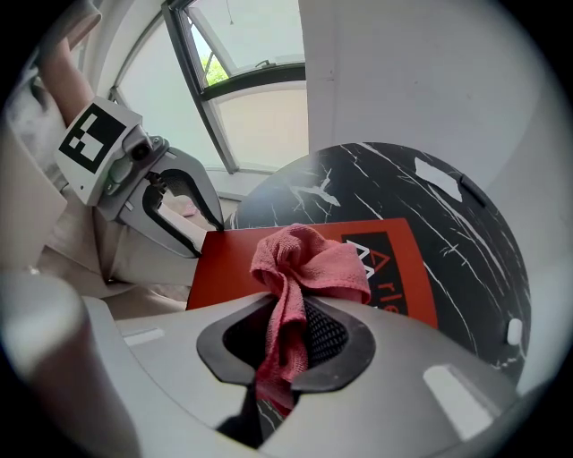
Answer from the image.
(1) So how much further back is the surface at [380, 114] than the pink cloth at [304, 260], then? In m, please. A rough figure will do. Just the number.
Solution: 0.25
(2) So how much further back is the surface at [276, 127] than the surface at [292, 253], then? In m, please. A rough figure will do. Just the number.
Solution: 0.77
(3) So how much further back is the surface at [248, 231] than the surface at [329, 309], then? In m, please. A rough figure will do. Just the number.
Solution: 0.08
(4) Work out how far the surface at [390, 245] is from the camera's viewpoint. In m, please. A rough figure will do. Just the number.
Solution: 0.12
